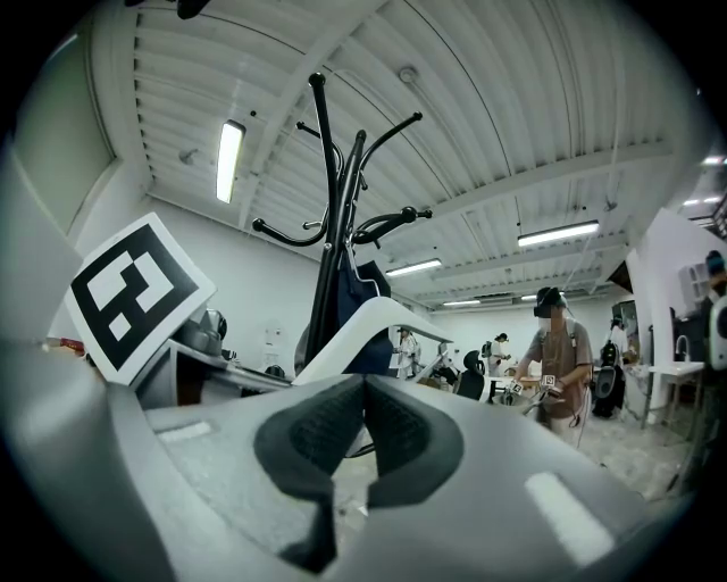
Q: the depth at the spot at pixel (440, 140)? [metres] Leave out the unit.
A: 1.23
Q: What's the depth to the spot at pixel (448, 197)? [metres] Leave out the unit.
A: 1.87
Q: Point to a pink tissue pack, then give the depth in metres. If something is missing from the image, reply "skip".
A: skip
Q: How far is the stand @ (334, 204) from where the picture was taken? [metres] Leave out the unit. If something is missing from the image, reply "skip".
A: 0.26
